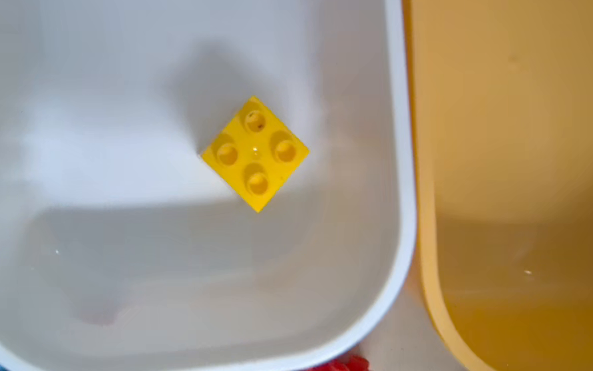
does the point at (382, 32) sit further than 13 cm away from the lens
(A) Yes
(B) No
A
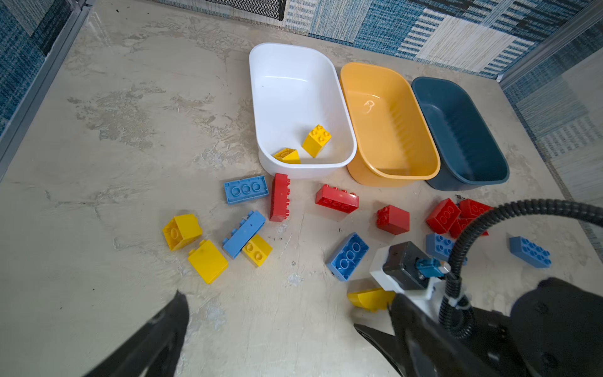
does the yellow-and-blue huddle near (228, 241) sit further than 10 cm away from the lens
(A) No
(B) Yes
B
